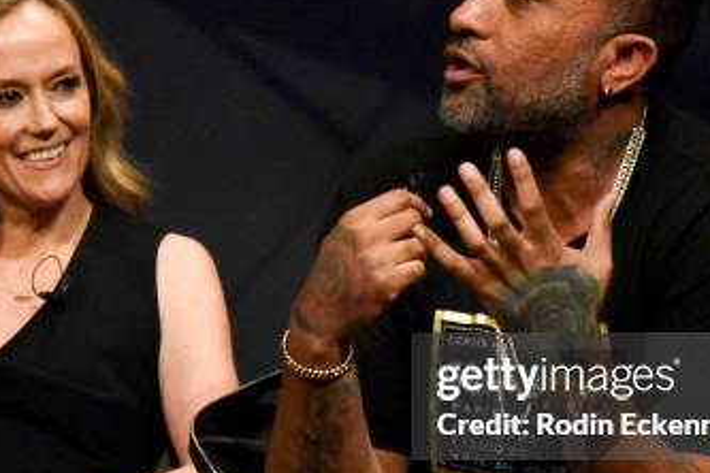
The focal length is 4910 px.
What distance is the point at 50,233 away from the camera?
7713 mm

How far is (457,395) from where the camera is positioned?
22.0ft

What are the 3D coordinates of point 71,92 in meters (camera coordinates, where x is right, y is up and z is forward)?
(-0.44, 0.22, 7.61)

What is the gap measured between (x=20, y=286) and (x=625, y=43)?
1272 mm

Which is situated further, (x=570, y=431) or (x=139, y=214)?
(x=139, y=214)

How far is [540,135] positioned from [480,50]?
0.15 meters

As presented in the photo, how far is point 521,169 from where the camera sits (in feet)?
20.3

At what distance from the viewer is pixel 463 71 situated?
6835 millimetres

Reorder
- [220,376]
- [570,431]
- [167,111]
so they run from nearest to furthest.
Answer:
[570,431], [220,376], [167,111]

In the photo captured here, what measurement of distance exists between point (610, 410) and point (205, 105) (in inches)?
106

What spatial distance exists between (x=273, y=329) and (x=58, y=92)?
1.26 metres

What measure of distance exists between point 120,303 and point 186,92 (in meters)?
1.24

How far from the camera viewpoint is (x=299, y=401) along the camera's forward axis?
6.37 meters

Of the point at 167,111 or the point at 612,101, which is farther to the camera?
the point at 167,111

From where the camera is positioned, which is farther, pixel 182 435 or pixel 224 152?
pixel 224 152

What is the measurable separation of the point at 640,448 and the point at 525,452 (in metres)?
0.43

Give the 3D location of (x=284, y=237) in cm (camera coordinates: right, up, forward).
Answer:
(-13, 0, 876)

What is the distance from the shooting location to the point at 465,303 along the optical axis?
678 centimetres

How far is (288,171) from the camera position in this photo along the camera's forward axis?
28.7 ft

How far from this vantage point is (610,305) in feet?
21.7

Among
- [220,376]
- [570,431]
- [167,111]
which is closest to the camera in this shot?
[570,431]

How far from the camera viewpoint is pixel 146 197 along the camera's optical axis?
782 centimetres

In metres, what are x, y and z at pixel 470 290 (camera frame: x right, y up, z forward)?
(0.16, -0.07, 6.65)
